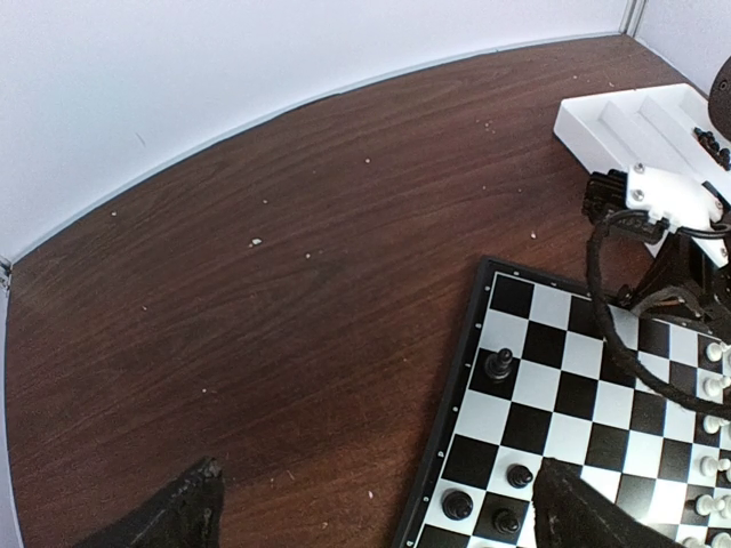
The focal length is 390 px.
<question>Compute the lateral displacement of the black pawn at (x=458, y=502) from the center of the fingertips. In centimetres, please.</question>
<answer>Should be 5.0 cm right.</answer>
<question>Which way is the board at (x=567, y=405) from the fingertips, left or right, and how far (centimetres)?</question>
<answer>Maybe 13.1 cm right.</answer>
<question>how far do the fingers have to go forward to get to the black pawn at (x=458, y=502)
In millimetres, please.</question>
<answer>Something like 75 mm.</answer>
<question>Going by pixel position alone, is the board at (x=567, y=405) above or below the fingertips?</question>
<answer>The board at (x=567, y=405) appears above the fingertips in the image.</answer>
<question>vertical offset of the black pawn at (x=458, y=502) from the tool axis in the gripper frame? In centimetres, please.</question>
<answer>It's 12.6 cm down.</answer>
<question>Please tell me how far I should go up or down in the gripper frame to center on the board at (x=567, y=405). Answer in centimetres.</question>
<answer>Shift 8.7 cm down.</answer>
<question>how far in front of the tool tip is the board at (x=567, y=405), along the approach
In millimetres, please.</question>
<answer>120 mm forward.</answer>
